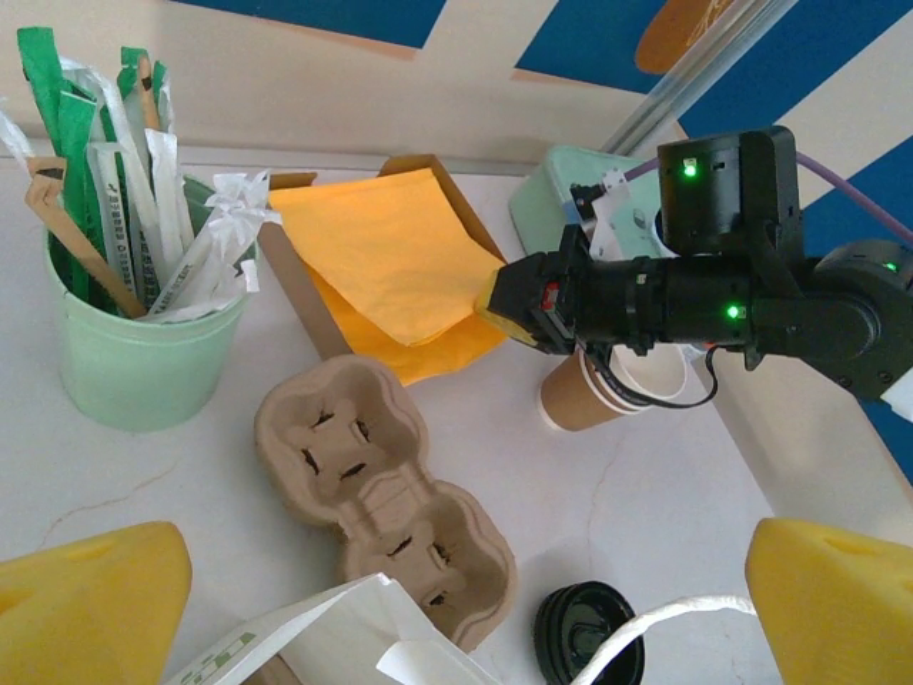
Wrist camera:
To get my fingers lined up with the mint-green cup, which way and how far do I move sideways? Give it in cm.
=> left: 18.8
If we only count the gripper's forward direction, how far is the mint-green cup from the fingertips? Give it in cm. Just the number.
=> 21.0
